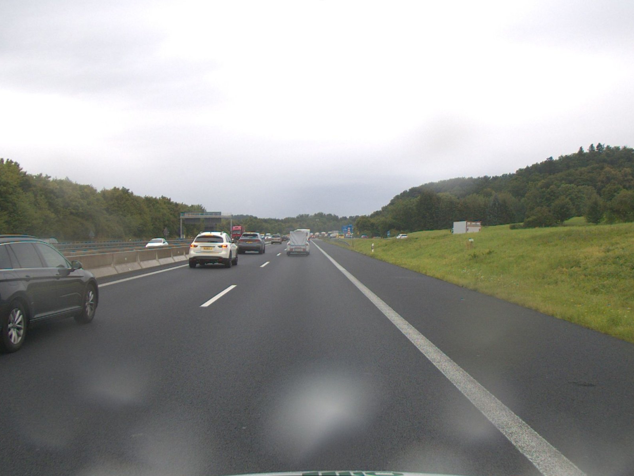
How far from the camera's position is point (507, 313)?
1282 cm

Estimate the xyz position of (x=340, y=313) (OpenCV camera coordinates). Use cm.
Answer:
(48, 143, 1275)

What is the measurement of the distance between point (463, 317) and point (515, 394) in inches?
241

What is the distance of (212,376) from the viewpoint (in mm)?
6885

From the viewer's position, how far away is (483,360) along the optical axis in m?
7.88

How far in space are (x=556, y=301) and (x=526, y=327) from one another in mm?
4209

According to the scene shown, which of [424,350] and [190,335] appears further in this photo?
[190,335]

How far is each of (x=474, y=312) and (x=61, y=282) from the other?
25.4 feet

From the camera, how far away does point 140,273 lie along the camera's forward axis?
24665mm

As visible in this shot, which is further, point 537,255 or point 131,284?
point 537,255

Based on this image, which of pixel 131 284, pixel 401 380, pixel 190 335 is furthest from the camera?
pixel 131 284

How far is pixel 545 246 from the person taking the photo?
30.1 meters

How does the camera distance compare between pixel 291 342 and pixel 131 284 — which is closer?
pixel 291 342

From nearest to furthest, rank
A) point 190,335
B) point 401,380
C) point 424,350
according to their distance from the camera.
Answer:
1. point 401,380
2. point 424,350
3. point 190,335

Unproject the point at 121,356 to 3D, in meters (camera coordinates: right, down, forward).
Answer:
(-2.44, 1.41, 7.99)

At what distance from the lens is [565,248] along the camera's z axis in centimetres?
2757

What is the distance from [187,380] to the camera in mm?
6717

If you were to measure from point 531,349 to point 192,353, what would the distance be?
14.9 ft

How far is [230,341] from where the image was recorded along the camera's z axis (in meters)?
9.05

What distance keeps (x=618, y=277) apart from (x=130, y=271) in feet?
57.5

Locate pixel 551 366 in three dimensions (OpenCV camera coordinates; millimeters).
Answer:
(2791, 1459, 7622)

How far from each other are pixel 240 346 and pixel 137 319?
10.9 ft

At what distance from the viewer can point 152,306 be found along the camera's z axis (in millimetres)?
13269
